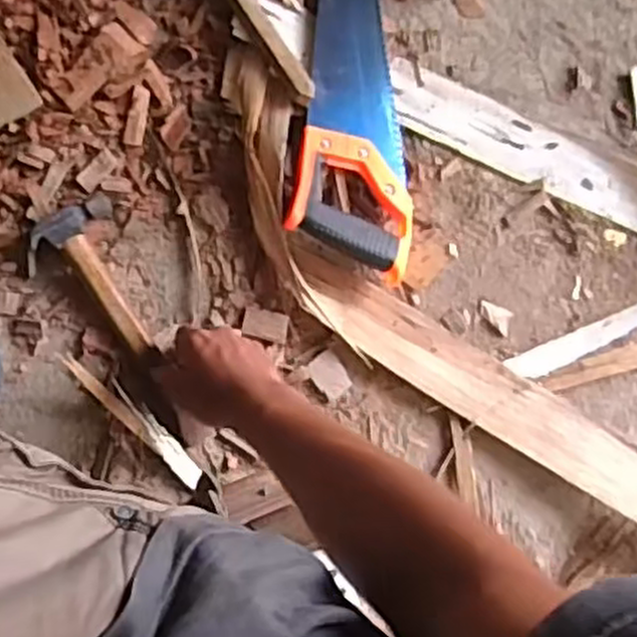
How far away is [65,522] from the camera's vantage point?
0.348m

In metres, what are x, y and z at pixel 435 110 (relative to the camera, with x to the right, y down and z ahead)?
(0.113, -0.206, 0.804)

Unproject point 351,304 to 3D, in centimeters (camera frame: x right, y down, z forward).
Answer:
(3.0, -1.3, 76.3)

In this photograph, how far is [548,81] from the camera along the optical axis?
84.0 centimetres

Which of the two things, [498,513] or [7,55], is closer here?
[7,55]

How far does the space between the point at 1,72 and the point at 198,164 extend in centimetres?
19.2

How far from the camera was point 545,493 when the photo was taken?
2.629ft

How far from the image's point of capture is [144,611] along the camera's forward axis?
0.313 meters

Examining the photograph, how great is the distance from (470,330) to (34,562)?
555 mm

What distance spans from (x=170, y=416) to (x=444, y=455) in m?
0.269

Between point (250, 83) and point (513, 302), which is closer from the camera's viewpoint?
point (250, 83)

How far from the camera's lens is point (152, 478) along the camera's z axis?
0.701 m

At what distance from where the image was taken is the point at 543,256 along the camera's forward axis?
0.823 m

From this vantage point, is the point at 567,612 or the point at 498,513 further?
the point at 498,513

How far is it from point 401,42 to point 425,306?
26.5 cm

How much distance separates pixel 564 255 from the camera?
0.827 meters

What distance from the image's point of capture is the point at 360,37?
77.9cm

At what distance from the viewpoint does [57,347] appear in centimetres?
69.1

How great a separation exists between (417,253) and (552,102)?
21.4cm

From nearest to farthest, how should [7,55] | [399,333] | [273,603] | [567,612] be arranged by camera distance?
[567,612], [273,603], [7,55], [399,333]

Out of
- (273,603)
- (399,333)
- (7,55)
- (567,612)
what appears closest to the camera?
(567,612)

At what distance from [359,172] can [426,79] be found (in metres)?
0.128

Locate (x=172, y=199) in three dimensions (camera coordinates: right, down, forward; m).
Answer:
(-0.137, -0.112, 0.731)
